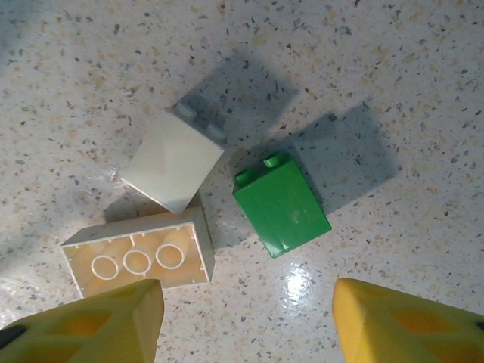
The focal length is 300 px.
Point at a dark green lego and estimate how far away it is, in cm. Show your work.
Location: (276, 200)
Opposite edges: (259, 169), (301, 244)
Size in pixels = sqrt((301 - 259)^2 + (244 - 169)^2) = 86 px
True size ≈ 4.0 cm
Depth = focal length * true size / size in pixels = 300 * 4.0 / 86 = 14.0 cm
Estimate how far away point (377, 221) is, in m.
0.15
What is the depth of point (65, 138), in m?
0.14
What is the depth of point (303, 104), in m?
0.14
